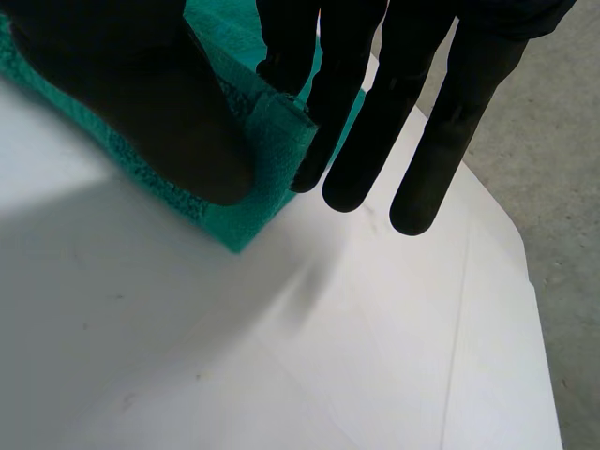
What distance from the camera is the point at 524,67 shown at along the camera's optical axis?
1.715 ft

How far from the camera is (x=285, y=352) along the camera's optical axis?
0.16m

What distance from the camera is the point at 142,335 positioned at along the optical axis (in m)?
0.12

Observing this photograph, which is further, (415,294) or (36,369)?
(415,294)

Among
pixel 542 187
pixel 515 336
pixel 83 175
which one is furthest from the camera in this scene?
pixel 542 187

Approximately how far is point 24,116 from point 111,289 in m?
0.08

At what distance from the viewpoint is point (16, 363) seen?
10.0 centimetres

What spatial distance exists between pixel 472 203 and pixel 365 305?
35.1cm

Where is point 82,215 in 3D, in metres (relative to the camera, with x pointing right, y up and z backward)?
(-0.079, 0.002, -0.134)

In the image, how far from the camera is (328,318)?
0.624 feet

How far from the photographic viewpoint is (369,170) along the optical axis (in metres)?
0.13

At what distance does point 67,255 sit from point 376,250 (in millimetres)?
191

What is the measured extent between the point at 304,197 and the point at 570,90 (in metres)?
0.49

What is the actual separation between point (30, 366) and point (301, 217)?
15.1cm

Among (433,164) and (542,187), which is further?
(542,187)

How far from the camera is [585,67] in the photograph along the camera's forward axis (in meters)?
0.49

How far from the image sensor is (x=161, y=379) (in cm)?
12.2

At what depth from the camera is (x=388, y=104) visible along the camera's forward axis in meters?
0.13

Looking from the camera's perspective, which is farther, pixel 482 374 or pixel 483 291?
pixel 483 291

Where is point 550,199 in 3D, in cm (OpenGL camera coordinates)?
(40.3, 3.6, -58.0)

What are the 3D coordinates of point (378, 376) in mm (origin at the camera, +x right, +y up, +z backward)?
(42, -80, -191)

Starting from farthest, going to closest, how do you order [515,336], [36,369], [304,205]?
[515,336] → [304,205] → [36,369]

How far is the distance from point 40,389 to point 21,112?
0.339 ft
